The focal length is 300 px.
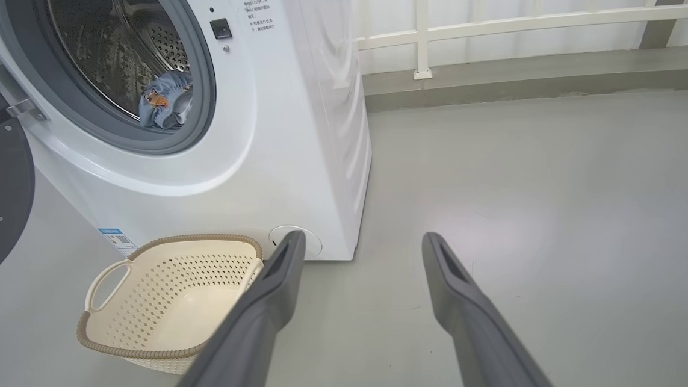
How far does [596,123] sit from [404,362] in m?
0.882

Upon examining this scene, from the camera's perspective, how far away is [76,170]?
21.06 inches

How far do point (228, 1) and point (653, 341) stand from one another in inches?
28.09

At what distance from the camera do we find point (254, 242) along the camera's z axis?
1.691 feet

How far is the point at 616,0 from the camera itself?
0.924 meters

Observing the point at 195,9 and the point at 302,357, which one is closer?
the point at 195,9

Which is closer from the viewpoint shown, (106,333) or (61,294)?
(106,333)

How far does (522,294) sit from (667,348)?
190mm

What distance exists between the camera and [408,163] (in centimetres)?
84.6

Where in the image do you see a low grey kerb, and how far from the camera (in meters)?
(540,74), 0.971 meters

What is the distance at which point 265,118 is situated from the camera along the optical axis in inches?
16.01

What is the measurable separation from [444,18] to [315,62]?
0.907 meters

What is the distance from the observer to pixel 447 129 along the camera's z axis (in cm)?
94.4

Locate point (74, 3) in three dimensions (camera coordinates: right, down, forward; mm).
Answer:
(-473, -335, 497)

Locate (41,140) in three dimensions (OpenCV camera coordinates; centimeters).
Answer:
(-52.9, -9.3, 50.5)

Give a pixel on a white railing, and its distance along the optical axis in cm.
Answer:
[510,24], 100.8 cm

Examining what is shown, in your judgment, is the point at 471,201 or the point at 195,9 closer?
the point at 195,9

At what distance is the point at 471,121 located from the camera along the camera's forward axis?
0.958 metres

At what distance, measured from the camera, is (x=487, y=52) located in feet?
3.738
